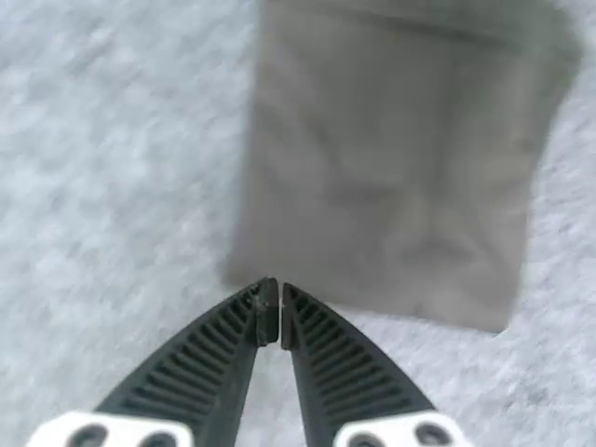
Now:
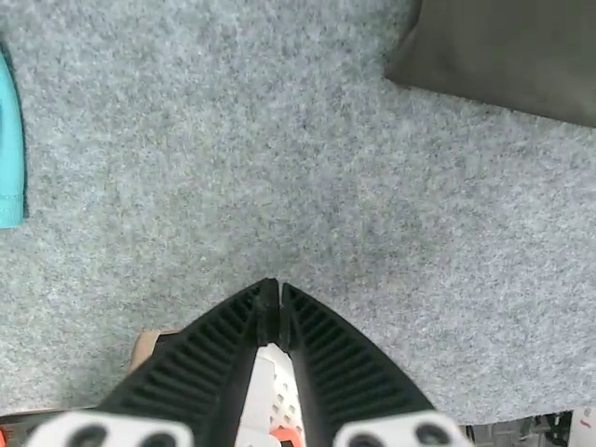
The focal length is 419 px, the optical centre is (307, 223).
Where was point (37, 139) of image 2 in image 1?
out of view
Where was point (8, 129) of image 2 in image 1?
out of view
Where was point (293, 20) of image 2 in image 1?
[146, 242]
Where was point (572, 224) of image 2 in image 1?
hidden
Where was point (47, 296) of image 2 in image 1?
out of view
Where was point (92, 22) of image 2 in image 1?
out of view
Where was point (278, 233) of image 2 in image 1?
hidden
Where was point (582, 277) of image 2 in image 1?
hidden
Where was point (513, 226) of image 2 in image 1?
hidden
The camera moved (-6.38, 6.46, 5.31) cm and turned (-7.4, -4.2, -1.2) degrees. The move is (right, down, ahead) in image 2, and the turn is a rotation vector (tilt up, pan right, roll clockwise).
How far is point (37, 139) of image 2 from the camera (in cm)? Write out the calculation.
Same point in image 1: out of view, so can't triangulate
Estimated depth ~ 20.1 cm
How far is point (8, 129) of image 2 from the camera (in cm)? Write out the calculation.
Same point in image 1: out of view, so can't triangulate
Estimated depth ~ 19.5 cm
